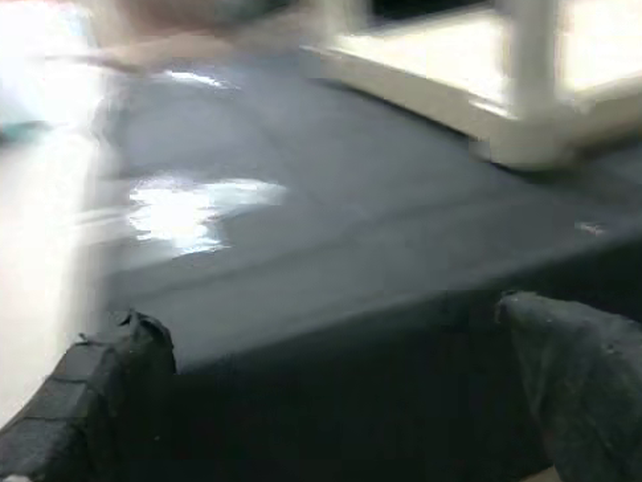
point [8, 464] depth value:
5.8 cm
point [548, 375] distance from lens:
8.8 cm
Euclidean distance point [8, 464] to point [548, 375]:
7.8 cm
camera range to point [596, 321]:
8.2 cm
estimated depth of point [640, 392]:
6.8 cm
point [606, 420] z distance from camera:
7.3 cm
